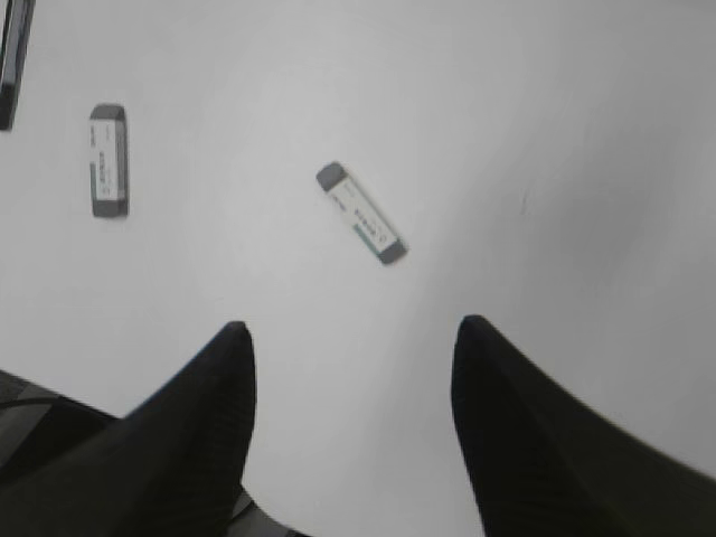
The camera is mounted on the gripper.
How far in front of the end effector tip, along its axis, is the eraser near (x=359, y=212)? Close to 176mm.
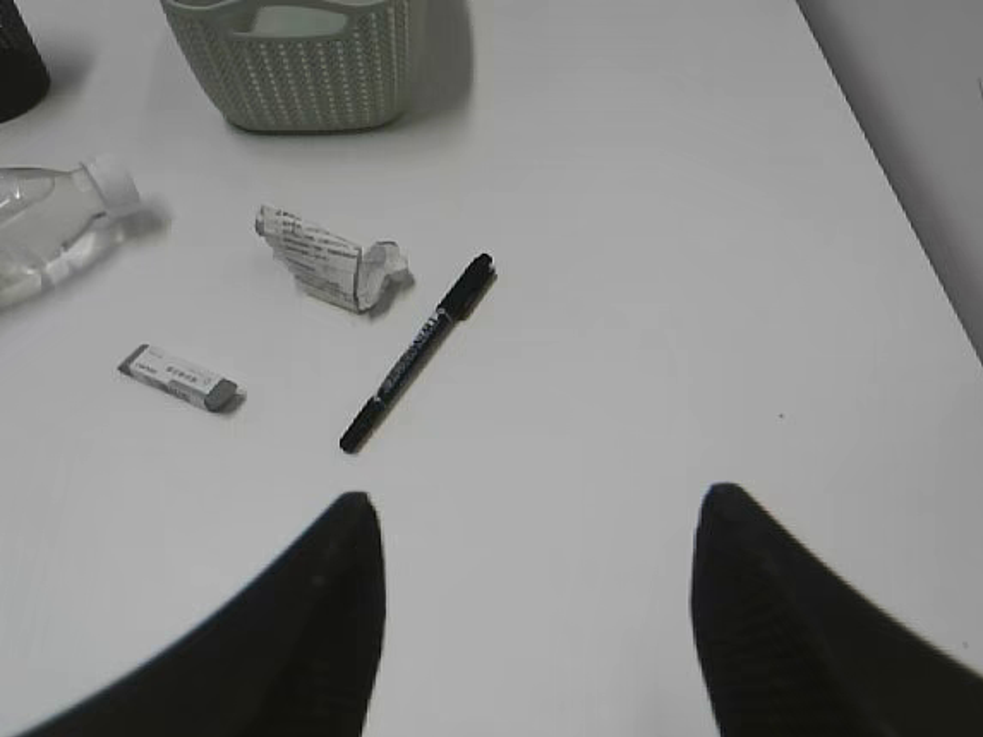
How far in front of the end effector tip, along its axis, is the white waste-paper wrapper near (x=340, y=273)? Close to 313mm.
